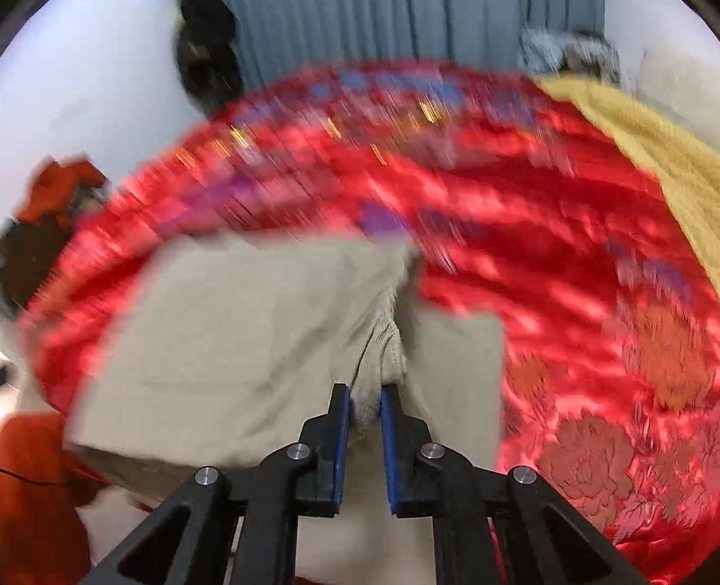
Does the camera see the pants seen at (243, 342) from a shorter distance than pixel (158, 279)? yes
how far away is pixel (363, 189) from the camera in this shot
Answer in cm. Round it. 34 cm
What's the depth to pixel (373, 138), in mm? 446 mm
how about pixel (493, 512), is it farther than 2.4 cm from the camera yes
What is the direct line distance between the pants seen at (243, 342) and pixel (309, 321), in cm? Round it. 5 cm
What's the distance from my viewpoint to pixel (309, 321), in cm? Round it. 19 cm
